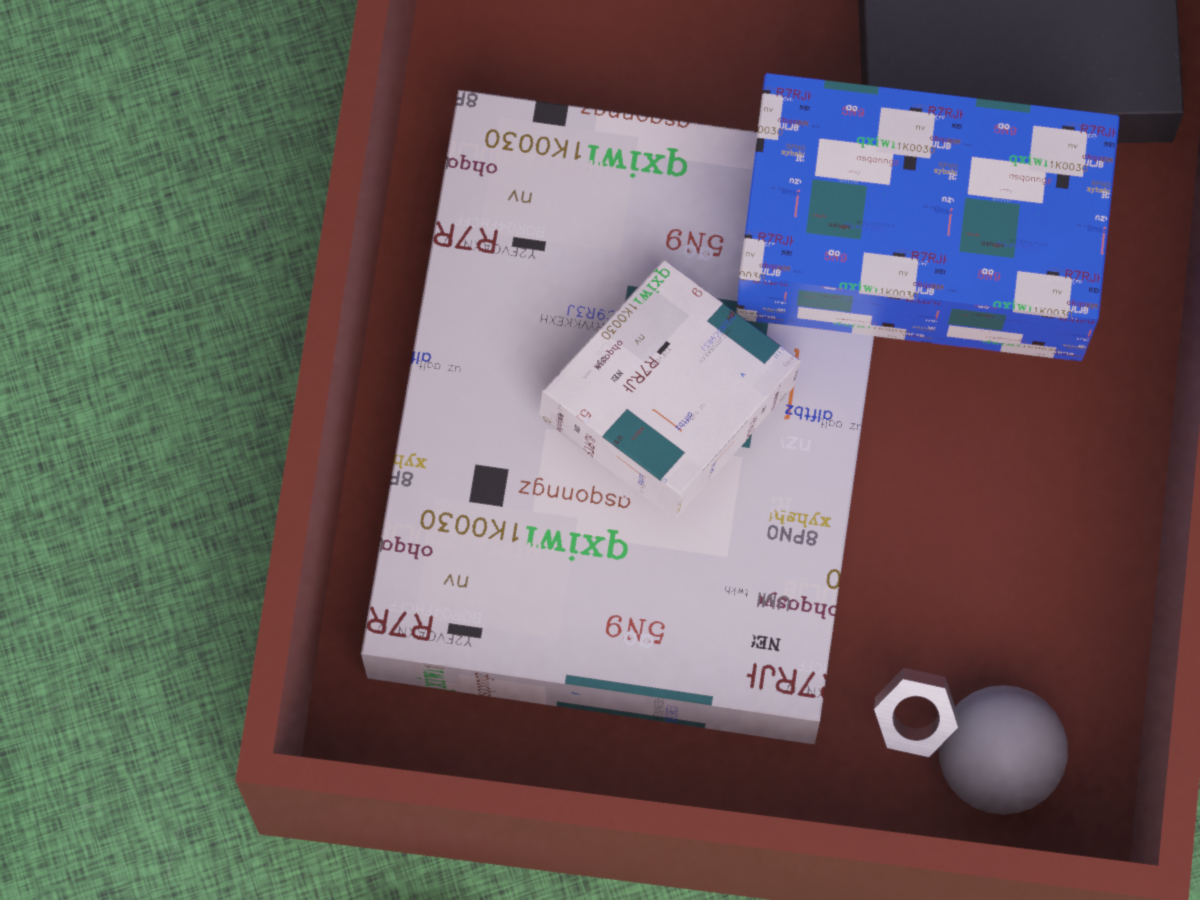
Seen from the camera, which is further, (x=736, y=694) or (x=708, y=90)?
(x=708, y=90)

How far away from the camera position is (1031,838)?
6.034ft

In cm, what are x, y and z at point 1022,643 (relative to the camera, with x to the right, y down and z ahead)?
(19.1, 8.7, 186.4)

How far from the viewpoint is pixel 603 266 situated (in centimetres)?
186.2

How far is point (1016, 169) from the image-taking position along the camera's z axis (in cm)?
180.1

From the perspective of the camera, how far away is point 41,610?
1.873 meters

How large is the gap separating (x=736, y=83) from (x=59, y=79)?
0.319 m

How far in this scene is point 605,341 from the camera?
71.43 inches

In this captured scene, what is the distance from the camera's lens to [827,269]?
1790 mm

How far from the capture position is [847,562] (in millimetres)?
1875

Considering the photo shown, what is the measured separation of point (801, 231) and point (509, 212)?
0.149 meters

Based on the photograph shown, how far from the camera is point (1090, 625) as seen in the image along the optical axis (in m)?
1.866

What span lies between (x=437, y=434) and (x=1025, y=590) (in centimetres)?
27.6

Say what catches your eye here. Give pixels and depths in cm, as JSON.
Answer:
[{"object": "box", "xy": [927, 217], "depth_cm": 179.6}]

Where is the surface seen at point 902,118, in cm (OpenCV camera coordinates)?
(13.2, -14.5, 180.7)

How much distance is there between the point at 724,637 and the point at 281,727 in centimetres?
20.3

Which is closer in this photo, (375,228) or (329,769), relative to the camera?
(329,769)

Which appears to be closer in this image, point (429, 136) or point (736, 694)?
point (736, 694)
